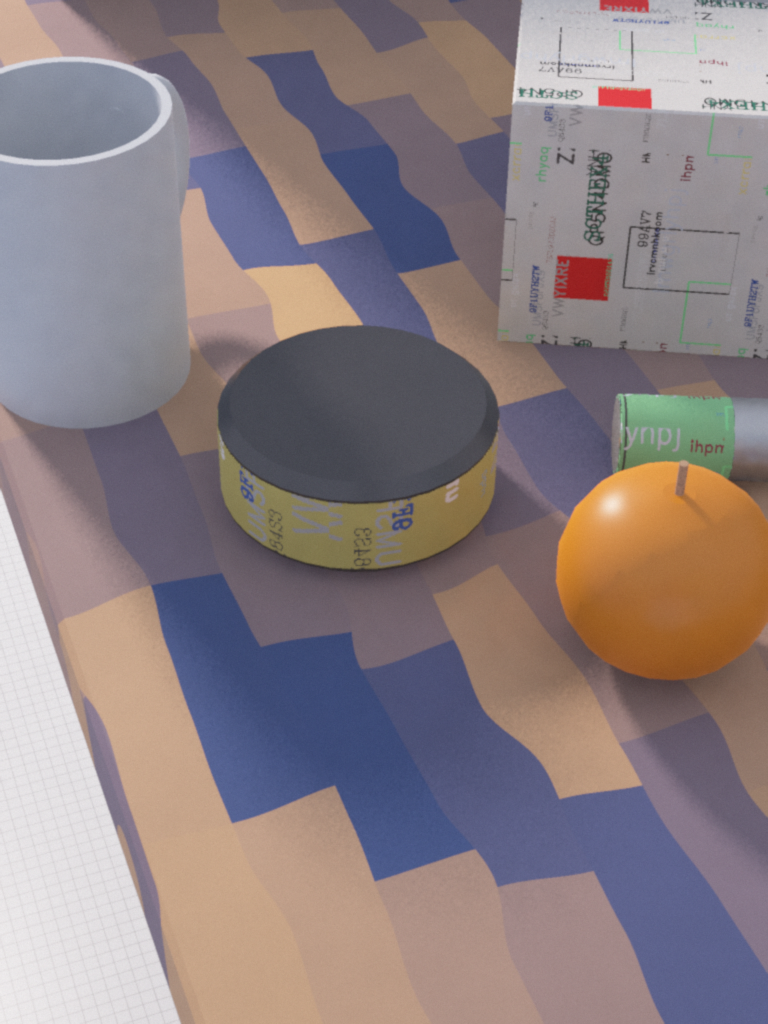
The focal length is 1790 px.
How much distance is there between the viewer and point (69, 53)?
0.777 metres

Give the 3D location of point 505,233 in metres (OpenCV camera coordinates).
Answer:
(0.040, -0.092, 0.590)

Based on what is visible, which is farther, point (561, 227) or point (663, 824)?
point (561, 227)

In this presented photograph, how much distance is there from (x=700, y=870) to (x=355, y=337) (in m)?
0.203

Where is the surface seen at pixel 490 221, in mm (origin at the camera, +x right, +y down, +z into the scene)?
(40, -110, 678)

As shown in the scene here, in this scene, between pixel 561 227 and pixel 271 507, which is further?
pixel 561 227

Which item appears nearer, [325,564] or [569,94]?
[325,564]

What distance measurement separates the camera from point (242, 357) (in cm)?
61.0

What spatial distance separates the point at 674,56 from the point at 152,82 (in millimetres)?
170

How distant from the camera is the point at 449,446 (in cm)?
51.9

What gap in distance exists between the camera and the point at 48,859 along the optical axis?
1.499 m

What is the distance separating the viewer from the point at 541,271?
23.54 inches

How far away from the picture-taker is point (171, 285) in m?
0.569

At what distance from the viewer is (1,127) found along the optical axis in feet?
1.865

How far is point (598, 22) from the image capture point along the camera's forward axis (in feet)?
1.972

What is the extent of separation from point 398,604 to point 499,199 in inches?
9.02

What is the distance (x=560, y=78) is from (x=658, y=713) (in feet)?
0.692
